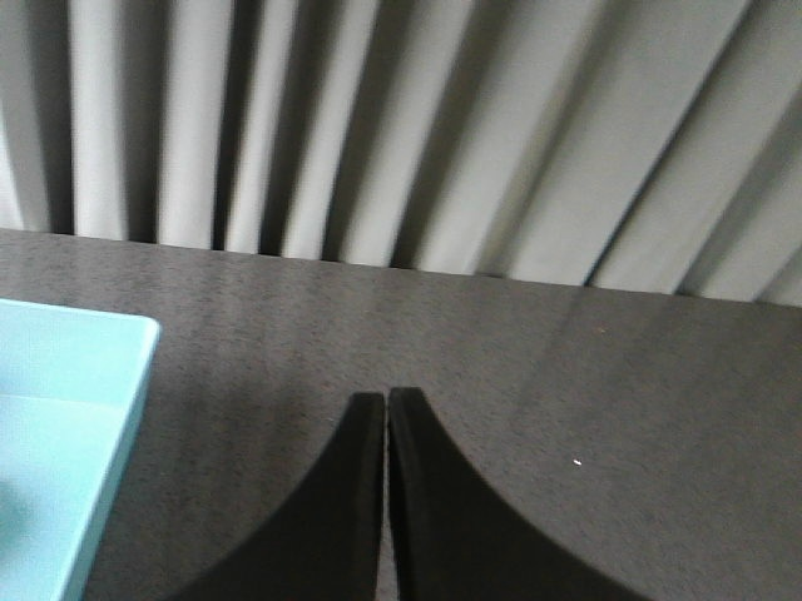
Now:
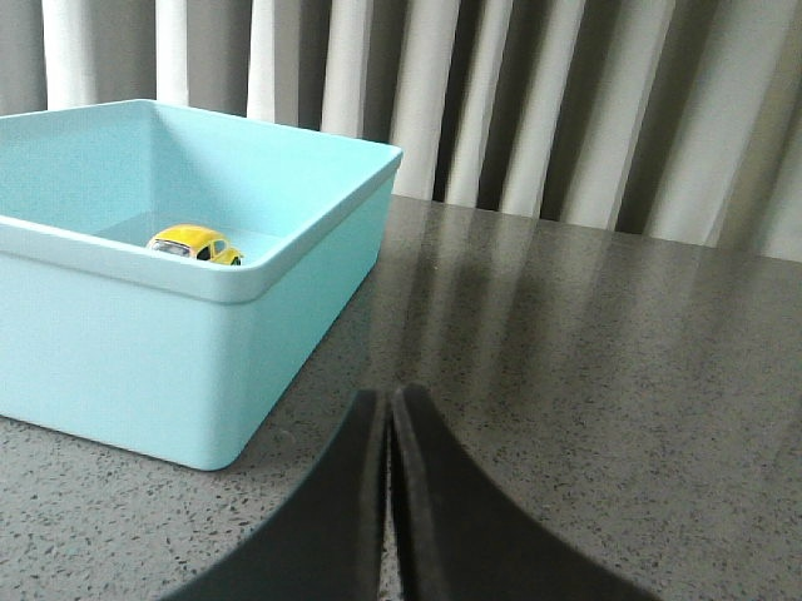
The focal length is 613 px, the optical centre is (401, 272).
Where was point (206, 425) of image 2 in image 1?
out of view
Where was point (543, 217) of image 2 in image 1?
[324, 258]
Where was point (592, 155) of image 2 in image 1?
[367, 209]
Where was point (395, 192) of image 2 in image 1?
[170, 242]
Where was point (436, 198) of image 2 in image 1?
[216, 243]
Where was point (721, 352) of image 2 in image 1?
hidden
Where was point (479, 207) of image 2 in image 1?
[260, 252]
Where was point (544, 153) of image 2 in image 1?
[322, 208]
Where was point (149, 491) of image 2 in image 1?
out of view
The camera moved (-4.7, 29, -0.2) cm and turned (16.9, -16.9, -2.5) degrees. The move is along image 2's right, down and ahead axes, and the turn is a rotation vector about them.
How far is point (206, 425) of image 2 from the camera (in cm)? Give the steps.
Match in image 1: out of view, so can't triangulate
Depth by eye ≈ 25.6 cm
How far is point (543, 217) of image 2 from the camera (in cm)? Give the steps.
Match in image 1: (324, 258)
Lens distortion: small
Corrected for the turn = (324, 258) rotated by (-16.9, 16.9, 2.5) degrees = (505, 445)
Shift in y = 445 − 217 = 228 px
Pixels from centre = 445 − 272 = 173 px
Depth = (focal length × move down − pixels from centre × move ahead) ÷ shift = (613 × 29 − 173 × (-0.2)) ÷ 228 = (17777 − (-34.6)) ÷ 228 = 17811.6 ÷ 228 = 78.1 cm
